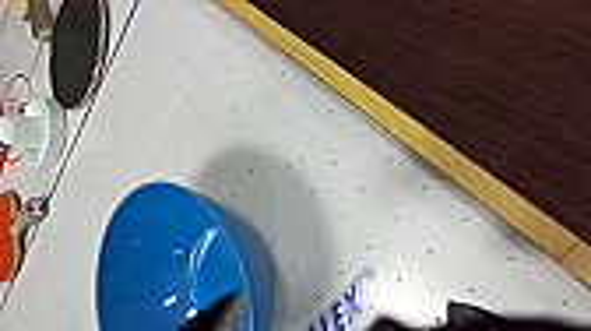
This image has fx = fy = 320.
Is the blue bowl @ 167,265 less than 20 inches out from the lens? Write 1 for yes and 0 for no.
1
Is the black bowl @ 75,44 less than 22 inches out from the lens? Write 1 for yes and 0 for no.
1
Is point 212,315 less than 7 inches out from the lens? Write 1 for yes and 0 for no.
1
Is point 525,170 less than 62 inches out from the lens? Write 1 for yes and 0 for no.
1
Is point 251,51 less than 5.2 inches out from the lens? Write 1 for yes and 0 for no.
0
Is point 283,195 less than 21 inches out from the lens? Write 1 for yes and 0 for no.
1
